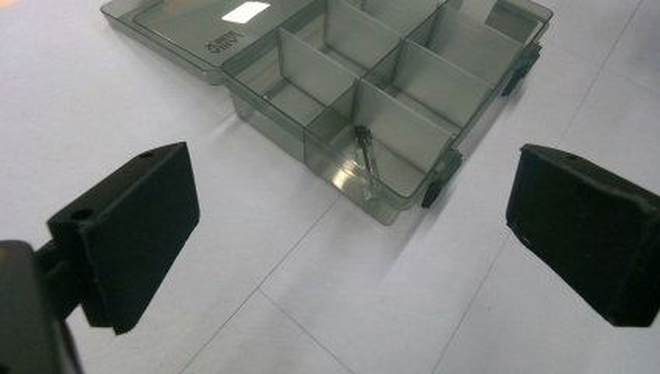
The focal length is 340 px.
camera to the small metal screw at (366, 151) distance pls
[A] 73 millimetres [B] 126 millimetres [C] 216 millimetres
C
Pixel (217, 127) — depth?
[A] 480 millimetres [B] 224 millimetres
B
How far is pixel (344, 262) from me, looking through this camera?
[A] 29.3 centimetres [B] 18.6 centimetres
B
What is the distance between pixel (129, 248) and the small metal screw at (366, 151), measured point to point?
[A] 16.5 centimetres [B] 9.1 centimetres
A
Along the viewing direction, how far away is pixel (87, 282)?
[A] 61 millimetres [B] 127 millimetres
A
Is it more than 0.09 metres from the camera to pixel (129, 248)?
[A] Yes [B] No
B
